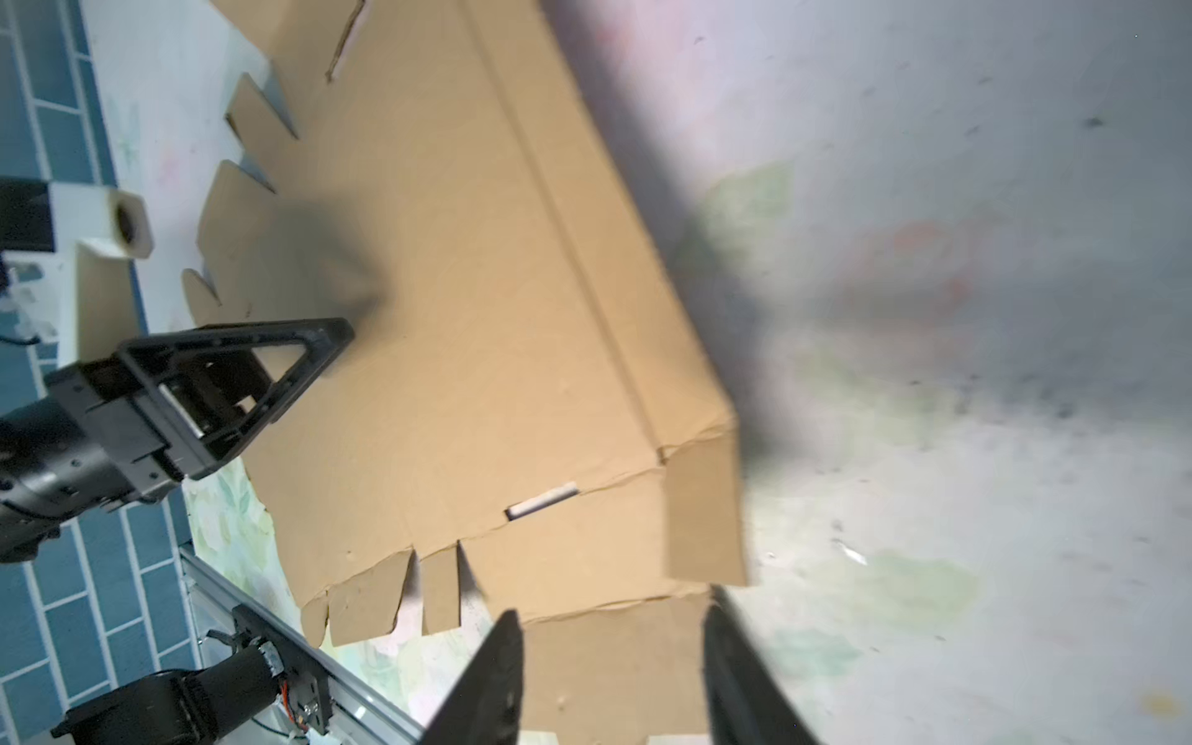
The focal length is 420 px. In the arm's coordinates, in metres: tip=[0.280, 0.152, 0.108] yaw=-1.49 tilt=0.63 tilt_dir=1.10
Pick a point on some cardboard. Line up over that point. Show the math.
Cardboard: at (441, 218)
Spot straight below the gripper: (702, 514)
Error right in the picture ~ -0.156 m
Error up in the picture ~ 0.116 m
Picture right, in the arm's axes = (cos(yaw), sin(yaw)) = (cos(-1.49), sin(-1.49)) = (0.081, -0.997)
Picture up, in the arm's axes = (-sin(yaw), cos(yaw)) = (0.997, 0.081)
Move = error right * picture right + error up * picture up = -0.156 * (0.081, -0.997) + 0.116 * (0.997, 0.081) = (0.103, 0.165) m
Goal = tip + move = (0.280, 0.152) + (0.103, 0.165) = (0.383, 0.317) m
Length of the move = sqrt(0.103**2 + 0.165**2) = 0.195 m
Lined up already (within 0.02 m)? 0.195 >= 0.02, so no
